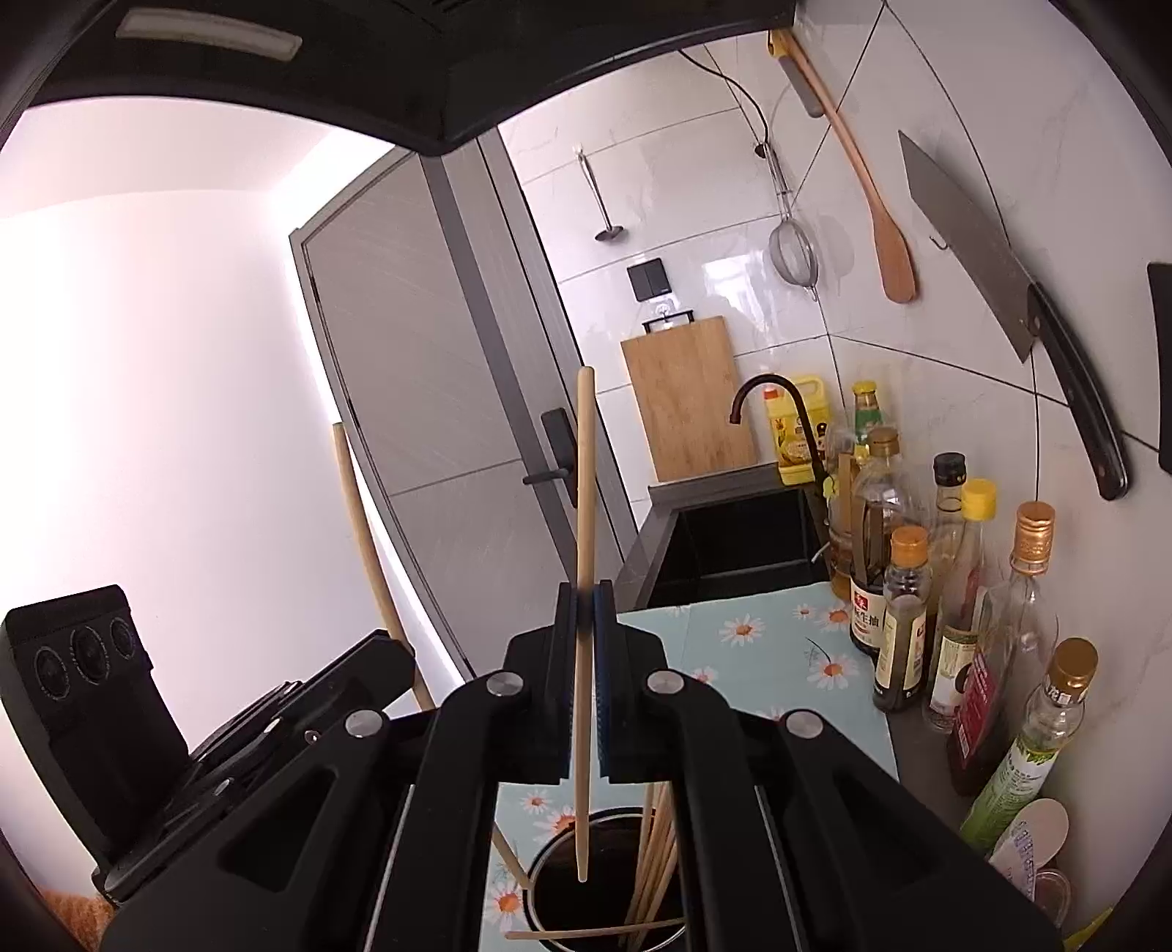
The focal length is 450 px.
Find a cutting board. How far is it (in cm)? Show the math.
Pixel: (681, 368)
Endpoints: (671, 328), (709, 472)
Size in pixels = sqrt((709 - 671)**2 + (472 - 328)**2) = 149 px
Real size ~ 35.7 cm
Distance from the camera = focal length * real size / size in pixels = 450 * 35.7 / 149 = 107.8 cm
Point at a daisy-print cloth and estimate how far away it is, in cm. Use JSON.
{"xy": [779, 652], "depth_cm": 49.8}
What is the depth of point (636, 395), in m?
1.062
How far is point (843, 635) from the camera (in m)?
0.476
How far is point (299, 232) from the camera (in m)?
1.227
